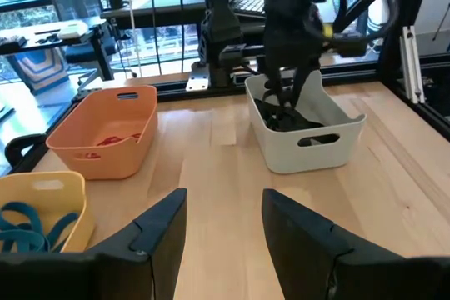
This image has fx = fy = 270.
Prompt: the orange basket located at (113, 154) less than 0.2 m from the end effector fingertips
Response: no

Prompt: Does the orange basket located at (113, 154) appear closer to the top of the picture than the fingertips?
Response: yes

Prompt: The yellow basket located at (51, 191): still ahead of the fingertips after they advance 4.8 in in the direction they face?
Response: yes

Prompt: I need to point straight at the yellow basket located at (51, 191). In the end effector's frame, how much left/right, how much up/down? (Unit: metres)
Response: left 0.218 m, down 0.120 m

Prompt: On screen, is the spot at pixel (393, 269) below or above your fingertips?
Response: below

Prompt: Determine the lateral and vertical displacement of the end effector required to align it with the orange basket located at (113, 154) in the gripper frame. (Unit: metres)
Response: left 0.144 m, down 0.086 m

